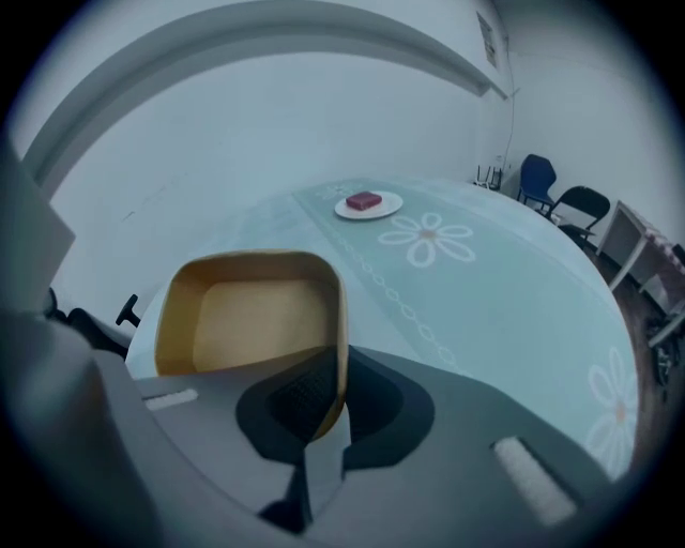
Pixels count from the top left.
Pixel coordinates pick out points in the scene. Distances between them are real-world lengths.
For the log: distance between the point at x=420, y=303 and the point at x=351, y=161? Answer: 78.6 centimetres
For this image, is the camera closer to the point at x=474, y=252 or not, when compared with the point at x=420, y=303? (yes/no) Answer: no
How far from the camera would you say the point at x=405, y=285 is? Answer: 19.4 centimetres
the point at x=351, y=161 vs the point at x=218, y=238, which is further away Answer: the point at x=351, y=161
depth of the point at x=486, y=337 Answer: 12.7 centimetres
